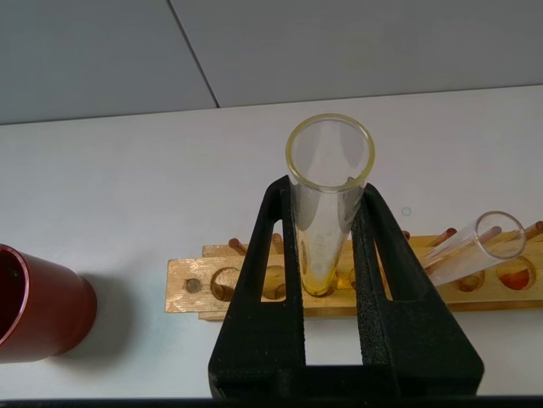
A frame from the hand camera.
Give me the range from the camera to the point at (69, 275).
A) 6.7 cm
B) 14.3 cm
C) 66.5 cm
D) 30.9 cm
D
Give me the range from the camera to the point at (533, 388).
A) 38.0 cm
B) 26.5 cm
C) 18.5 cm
B
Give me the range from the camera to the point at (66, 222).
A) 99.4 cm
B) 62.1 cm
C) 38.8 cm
C
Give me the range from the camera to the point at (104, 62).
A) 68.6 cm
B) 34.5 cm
B
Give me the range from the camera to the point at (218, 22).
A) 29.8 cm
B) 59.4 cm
A
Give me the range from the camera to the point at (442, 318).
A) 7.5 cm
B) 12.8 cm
A
